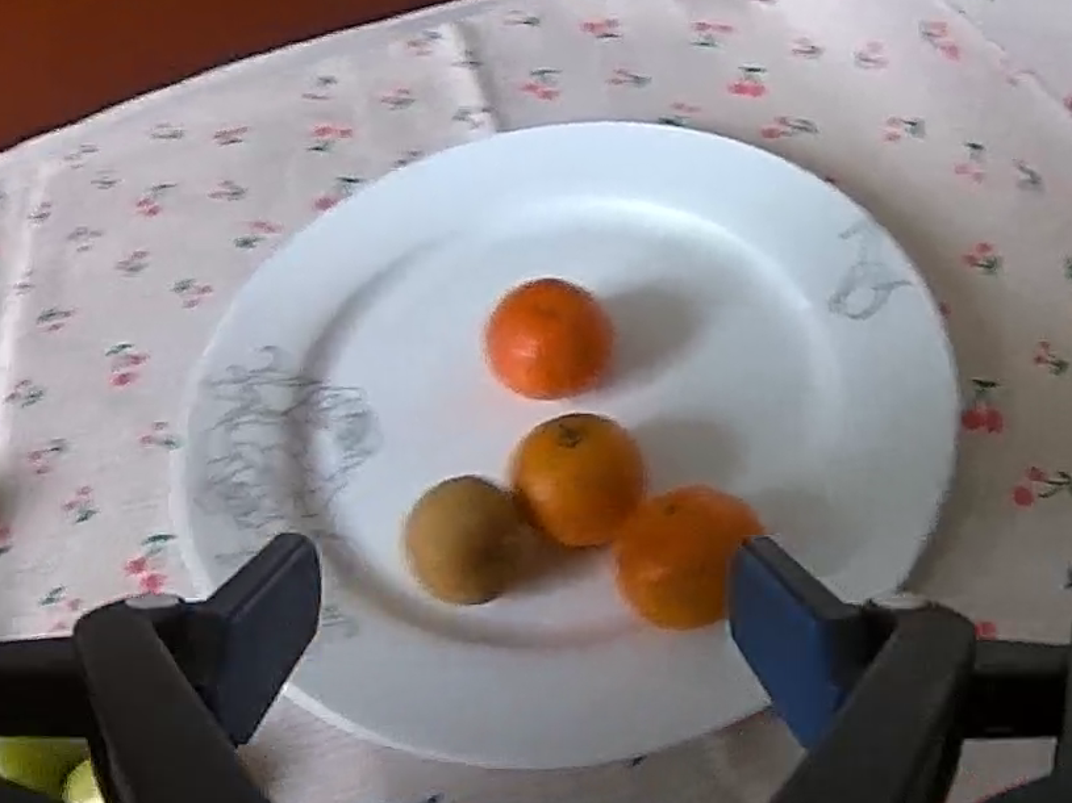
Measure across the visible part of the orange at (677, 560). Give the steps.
Physical size: about 3.1 cm
Edges: (649, 621), (711, 488)
Apparent size = sqrt((711 - 649)^2 + (621 - 488)^2) = 147 px
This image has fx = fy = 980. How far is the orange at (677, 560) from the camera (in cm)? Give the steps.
Depth = focal length * physical size / apparent size = 980 * 3.1 / 147 = 20.7 cm
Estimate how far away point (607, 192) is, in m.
0.303
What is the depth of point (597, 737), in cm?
18.8
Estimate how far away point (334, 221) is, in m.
0.309
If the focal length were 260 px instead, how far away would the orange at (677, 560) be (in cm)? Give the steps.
Depth = focal length * physical size / apparent size = 260 * 3.1 / 147 = 5.5 cm
